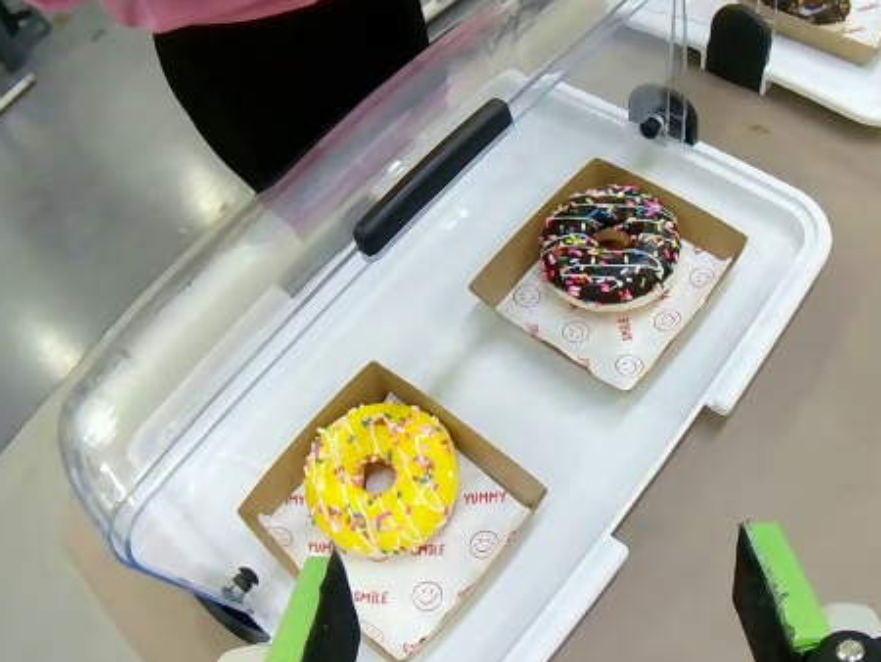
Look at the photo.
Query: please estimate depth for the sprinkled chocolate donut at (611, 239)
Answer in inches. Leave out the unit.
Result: 18.0
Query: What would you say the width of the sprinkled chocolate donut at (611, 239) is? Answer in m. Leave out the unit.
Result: 0.091
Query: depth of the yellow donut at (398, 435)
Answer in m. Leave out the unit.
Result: 0.408
